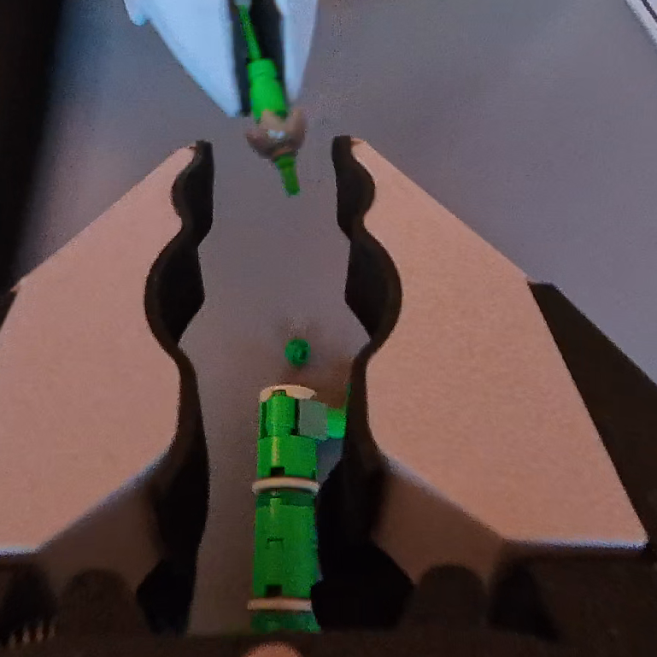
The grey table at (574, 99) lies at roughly 10.0 in from the camera.
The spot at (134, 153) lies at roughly 9.3 in from the camera.
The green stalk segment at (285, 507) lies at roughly 7.1 in from the camera.
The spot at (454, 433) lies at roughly 3.1 in from the camera.
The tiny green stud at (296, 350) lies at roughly 8.1 in from the camera.
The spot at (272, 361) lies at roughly 8.2 in from the camera.
